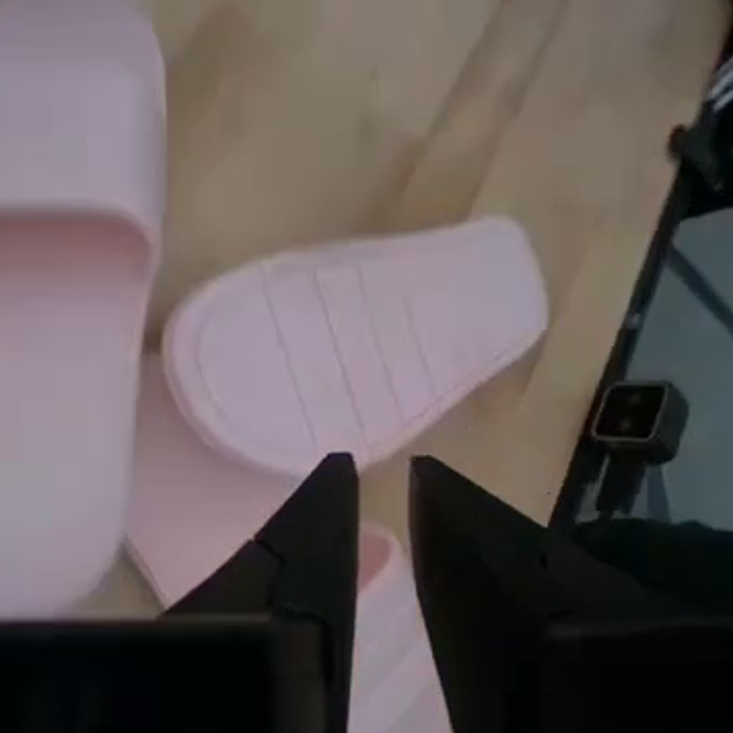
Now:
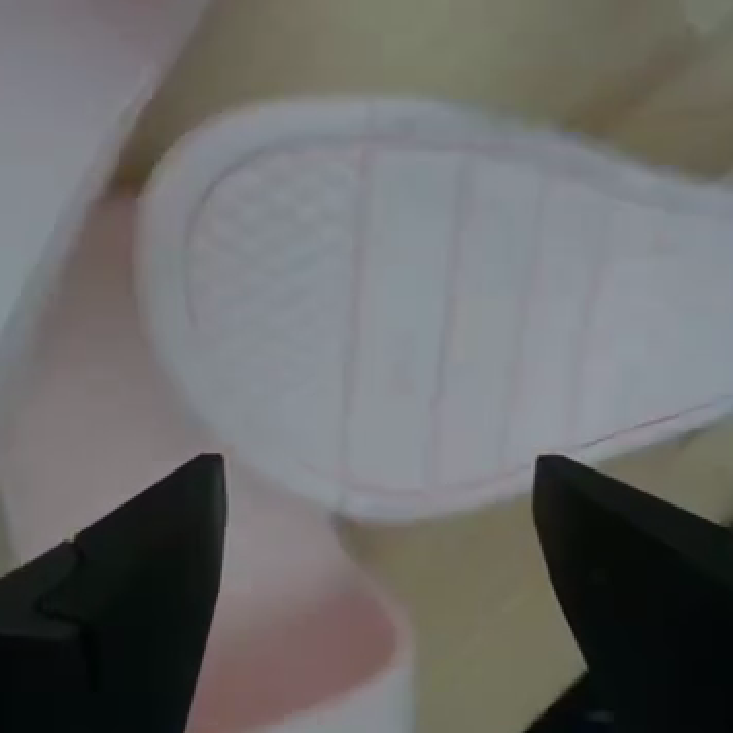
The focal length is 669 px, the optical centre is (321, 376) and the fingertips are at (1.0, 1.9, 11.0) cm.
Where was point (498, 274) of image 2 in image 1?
[355, 318]
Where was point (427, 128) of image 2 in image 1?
[291, 266]
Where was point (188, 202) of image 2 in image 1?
[192, 348]
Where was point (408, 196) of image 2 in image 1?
[294, 300]
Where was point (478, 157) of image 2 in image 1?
[323, 270]
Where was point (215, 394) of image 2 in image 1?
[247, 442]
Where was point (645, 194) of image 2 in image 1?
[418, 250]
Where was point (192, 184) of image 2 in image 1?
[191, 339]
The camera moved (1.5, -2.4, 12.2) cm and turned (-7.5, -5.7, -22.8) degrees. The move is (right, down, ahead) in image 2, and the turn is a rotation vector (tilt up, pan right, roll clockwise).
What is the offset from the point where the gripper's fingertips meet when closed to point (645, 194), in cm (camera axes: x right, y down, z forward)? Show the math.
In image 1: (418, 250)
Lens distortion: small
Without the rotation = (418, 250) rotated by (7.5, 5.7, 22.8) degrees = (551, 219)
Shift in x = 551 - 645 = -94 px
Pixels from centre = 551 - 321 = 230 px
Depth = (focal length · move right - pixels from centre · move ahead) / shift = (669 · 1.5 - 230 · 12.2) / (-94) = (1003.5 - 2806) / (-94) = -1802.5 / (-94) = 19.2 cm
Right of the camera = (x - centre x) · depth / focal length = (645 - 321) · 19.2 / 669 = 9.3 cm
Down from the camera = (y - centre y) · depth / focal length = (194 - 376) · 19.2 / 669 = -5.2 cm
Offset = (right, down, depth) - fingertips = (9.3, -5.2, 19.2) - (1.0, 1.9, 11.0) = (8.3, -7.1, 8.2) cm
Would the fingertips close on that exact spot? no
